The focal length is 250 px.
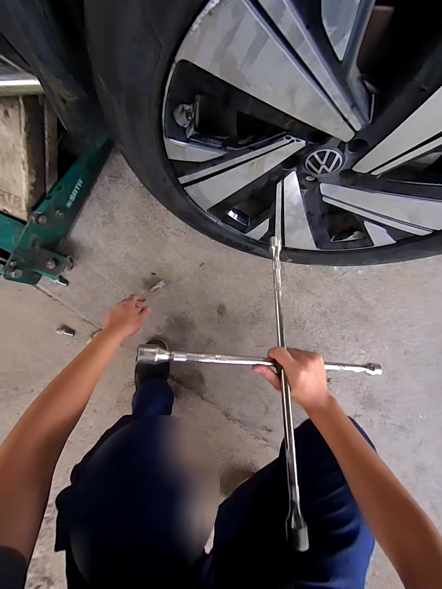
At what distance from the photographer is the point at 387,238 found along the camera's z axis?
0.554 metres

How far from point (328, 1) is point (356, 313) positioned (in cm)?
75.2

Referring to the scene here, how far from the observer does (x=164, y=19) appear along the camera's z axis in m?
0.243

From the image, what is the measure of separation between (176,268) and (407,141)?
623 mm

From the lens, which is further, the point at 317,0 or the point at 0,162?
the point at 0,162

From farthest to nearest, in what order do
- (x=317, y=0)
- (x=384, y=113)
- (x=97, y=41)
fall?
(x=384, y=113) > (x=97, y=41) > (x=317, y=0)

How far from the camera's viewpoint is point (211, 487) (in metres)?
0.707

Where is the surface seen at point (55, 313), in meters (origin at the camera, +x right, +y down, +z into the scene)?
(-0.516, 0.059, 0.766)

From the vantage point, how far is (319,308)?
80.4 centimetres

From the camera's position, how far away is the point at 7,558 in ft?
0.723

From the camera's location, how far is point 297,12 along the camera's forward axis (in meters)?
0.231

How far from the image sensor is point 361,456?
1.237ft

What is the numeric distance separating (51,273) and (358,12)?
2.600ft

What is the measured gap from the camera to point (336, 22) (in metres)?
0.233

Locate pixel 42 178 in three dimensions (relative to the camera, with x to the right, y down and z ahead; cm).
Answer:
(-47.7, -30.9, 65.5)

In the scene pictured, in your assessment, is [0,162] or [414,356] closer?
[0,162]

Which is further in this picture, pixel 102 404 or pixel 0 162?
pixel 102 404

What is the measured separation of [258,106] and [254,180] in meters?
0.148

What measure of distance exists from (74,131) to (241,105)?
349mm

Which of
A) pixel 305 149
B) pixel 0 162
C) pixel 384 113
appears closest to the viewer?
pixel 384 113

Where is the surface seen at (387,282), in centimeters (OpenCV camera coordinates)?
(55.6, -4.1, 81.8)

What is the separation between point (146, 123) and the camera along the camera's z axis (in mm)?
368

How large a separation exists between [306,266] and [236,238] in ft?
0.978
